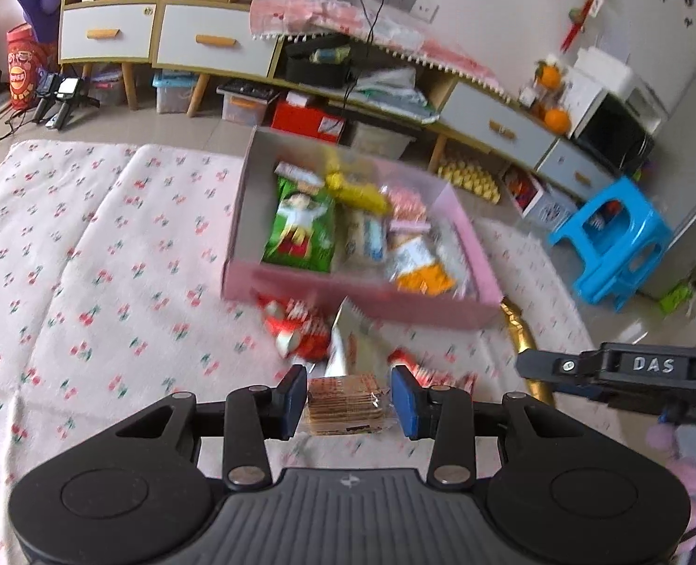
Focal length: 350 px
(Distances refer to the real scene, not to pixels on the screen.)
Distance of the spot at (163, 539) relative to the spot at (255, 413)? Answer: About 1.9 inches
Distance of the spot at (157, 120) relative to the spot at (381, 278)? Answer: About 40.0 inches
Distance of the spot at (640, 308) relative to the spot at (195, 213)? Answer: About 77.8 inches
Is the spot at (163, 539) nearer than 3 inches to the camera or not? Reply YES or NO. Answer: YES
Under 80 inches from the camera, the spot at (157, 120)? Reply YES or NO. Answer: YES
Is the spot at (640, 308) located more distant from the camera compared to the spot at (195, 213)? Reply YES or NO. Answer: YES
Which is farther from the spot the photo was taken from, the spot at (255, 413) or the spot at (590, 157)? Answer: The spot at (590, 157)
